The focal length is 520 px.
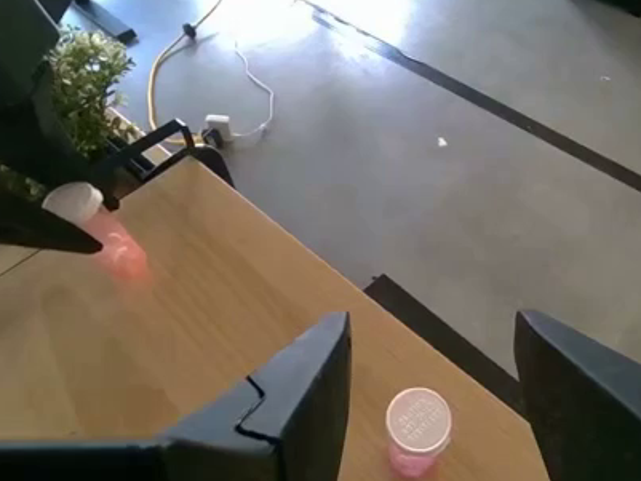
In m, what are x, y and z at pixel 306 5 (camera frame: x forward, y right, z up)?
(2.310, -0.057, 1.038)

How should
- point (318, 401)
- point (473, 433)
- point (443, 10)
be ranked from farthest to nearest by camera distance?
point (443, 10) → point (473, 433) → point (318, 401)

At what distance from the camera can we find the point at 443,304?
1390 millimetres

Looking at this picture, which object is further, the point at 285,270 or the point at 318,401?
the point at 285,270

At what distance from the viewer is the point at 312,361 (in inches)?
3.15

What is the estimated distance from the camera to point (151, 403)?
285 millimetres

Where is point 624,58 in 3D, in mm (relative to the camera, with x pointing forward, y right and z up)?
(1966, 1243, 751)

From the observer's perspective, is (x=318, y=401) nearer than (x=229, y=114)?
Yes

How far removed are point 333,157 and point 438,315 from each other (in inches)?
26.48

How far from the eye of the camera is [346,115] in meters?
1.87

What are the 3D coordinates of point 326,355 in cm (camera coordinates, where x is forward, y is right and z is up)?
(8.2, 0.1, -1.8)

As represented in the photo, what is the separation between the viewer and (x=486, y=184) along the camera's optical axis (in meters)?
1.63

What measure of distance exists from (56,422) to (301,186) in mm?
1434

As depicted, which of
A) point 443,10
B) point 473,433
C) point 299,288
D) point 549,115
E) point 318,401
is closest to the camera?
point 318,401

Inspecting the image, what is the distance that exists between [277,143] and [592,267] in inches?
43.06

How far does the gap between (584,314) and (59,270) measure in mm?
1336

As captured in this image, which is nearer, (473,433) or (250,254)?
(473,433)

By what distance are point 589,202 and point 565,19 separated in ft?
3.45

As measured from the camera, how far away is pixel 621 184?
5.203ft

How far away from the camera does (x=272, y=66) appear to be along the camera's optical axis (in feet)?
6.78

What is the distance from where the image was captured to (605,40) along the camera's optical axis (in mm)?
2038

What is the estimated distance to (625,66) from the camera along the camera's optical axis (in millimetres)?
1931

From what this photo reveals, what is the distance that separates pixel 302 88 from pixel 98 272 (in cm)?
174.3
